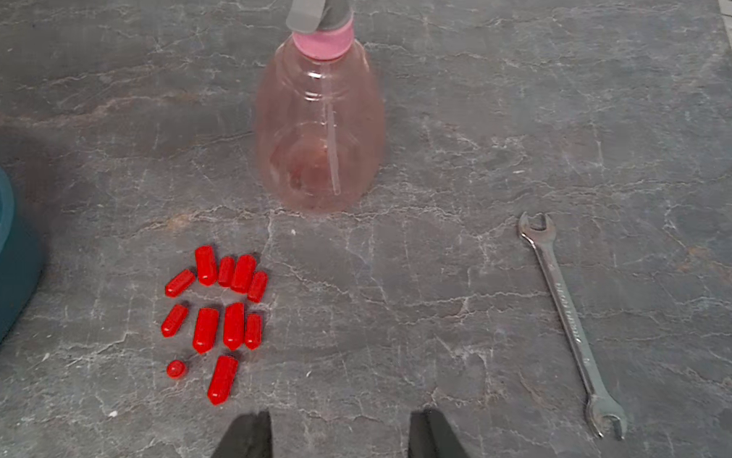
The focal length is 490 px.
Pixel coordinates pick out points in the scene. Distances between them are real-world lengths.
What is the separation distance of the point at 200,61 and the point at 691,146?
407 millimetres

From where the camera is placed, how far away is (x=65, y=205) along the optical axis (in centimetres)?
32.0

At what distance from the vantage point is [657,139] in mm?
406

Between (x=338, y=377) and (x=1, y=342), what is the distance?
198 mm

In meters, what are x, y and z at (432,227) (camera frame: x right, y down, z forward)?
(0.046, -0.003, 0.347)

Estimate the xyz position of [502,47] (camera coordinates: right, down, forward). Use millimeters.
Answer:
(122, -154, 430)

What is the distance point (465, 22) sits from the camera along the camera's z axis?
438mm

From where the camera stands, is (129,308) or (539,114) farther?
(539,114)

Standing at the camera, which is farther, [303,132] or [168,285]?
[168,285]

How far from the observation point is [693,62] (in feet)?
1.481

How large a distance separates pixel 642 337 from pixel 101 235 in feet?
1.175

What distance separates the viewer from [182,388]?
28.4 centimetres

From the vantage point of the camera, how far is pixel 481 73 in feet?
1.356

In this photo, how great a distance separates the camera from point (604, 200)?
0.375m

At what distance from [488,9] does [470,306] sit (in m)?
0.275

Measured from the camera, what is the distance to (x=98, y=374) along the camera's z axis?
0.924ft

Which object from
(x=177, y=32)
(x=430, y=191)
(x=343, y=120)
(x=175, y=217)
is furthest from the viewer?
(x=177, y=32)

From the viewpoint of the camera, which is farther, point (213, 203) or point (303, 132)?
point (213, 203)

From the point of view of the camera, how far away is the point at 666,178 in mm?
392

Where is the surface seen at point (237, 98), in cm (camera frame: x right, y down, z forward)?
(-10.3, -9.8, 37.2)

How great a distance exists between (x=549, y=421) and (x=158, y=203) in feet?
0.910

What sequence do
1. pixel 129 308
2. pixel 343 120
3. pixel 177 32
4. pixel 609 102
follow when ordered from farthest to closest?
pixel 609 102 → pixel 177 32 → pixel 129 308 → pixel 343 120

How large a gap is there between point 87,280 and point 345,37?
0.704ft
